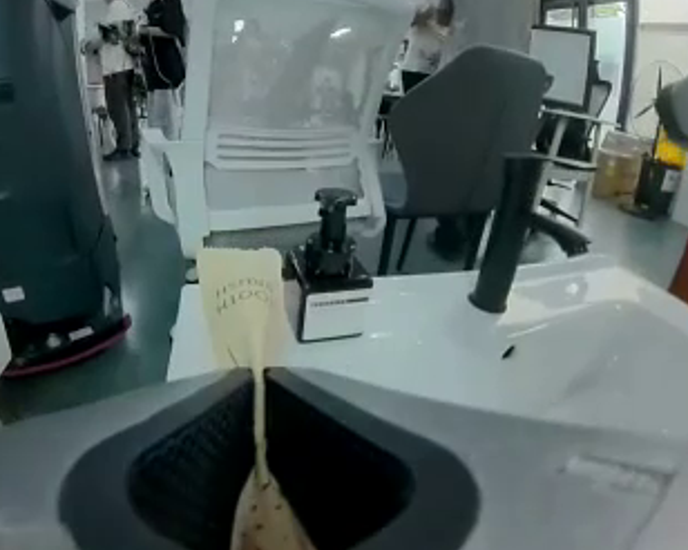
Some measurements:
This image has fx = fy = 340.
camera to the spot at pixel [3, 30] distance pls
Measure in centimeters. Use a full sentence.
Looking through the camera, the spot at pixel [3, 30] is about 30 centimeters away.

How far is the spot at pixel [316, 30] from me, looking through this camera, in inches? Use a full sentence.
The estimated depth of the spot at pixel [316, 30] from the camera is 19 inches.

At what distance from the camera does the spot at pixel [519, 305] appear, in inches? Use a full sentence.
From where the picture was taken, the spot at pixel [519, 305] is about 17 inches away.

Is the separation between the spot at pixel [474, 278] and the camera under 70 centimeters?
yep

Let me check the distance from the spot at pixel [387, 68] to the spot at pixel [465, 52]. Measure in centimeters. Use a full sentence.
A straight line from the spot at pixel [387, 68] to the spot at pixel [465, 52] would be 16 centimeters long.

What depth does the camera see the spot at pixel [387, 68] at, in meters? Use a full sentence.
The spot at pixel [387, 68] sits 0.65 meters from the camera.

